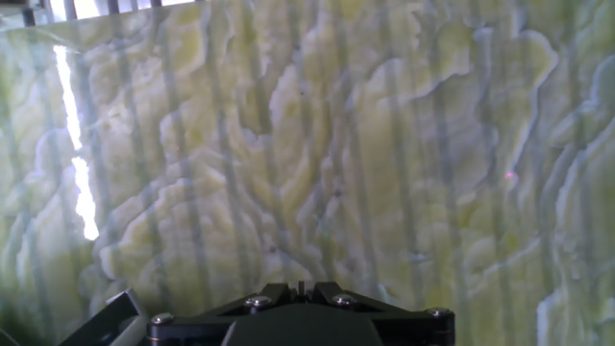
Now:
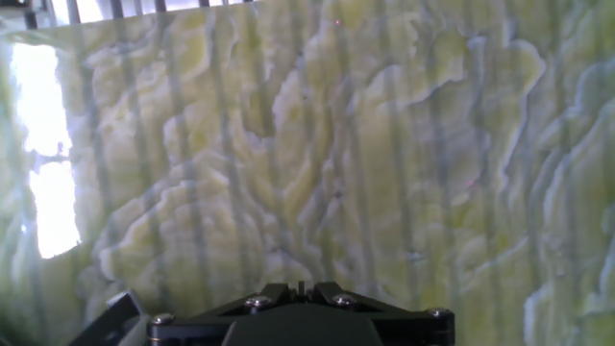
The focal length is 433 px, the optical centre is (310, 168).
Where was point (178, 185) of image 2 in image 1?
[175, 183]
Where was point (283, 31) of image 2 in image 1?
[280, 24]
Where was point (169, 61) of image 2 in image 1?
[164, 56]
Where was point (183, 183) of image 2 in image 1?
[180, 181]
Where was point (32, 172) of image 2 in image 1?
[32, 170]
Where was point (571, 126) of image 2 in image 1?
[586, 121]
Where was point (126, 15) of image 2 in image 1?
[122, 11]
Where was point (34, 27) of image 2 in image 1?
[32, 24]
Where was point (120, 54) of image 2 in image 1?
[116, 50]
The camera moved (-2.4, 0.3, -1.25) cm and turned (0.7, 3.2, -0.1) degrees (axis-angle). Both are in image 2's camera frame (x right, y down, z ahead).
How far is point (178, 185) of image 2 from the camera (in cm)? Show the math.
Match in image 1: (175, 183)
Lens distortion: small
With the camera's turn undone = (175, 183) rotated by (-0.7, -3.2, 0.1) degrees = (148, 188)
Shift in x = 148 - 178 = -30 px
Pixels from centre = 148 - 310 = -162 px
Depth = (focal length * move right - pixels from centre * move ahead) / shift = (433 * (-2.4) - (-162) * (-1.25)) / (-30) = (-1039.2 - 202.5) / (-30) = -1241.7 / (-30) = 41.4 cm
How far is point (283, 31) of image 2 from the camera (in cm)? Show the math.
Match in image 1: (280, 24)
Lens distortion: small
With the camera's turn undone = (280, 24) rotated by (-0.7, -3.2, 0.1) degrees = (256, 29)
Shift in x = 256 - 283 = -27 px
Pixels from centre = 256 - 310 = -54 px
Depth = (focal length * move right - pixels from centre * move ahead) / shift = (433 * (-2.4) - (-54) * (-1.25)) / (-27) = (-1039.2 - 67.5) / (-27) = -1106.7 / (-27) = 41.0 cm
